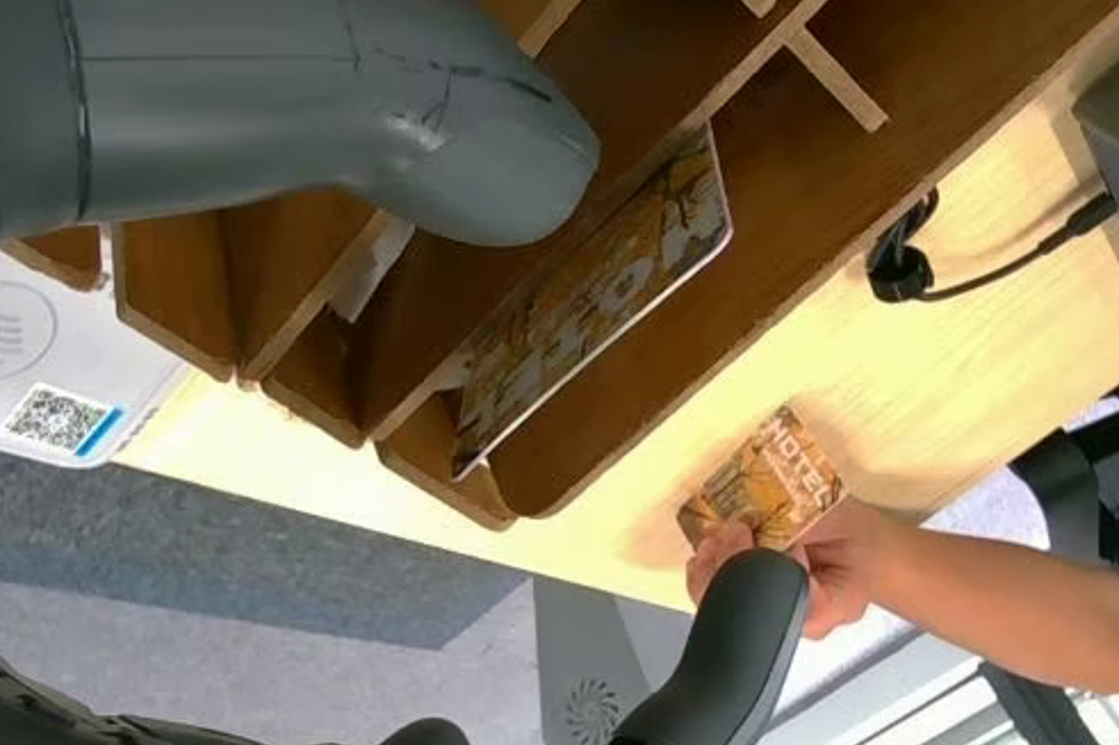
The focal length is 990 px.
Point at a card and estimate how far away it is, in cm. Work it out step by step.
Pixel: (773, 486)
Endpoints: (726, 463), (799, 536)
Size in the image = √((799 - 726)² + (536 - 463)²) = 103 px
Real size ≈ 4.7 cm
Depth = focal length × real size / size in the image = 990 × 4.7 / 103 = 45.2 cm
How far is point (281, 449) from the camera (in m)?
0.347
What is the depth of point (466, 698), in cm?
250.7
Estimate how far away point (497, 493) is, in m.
0.187
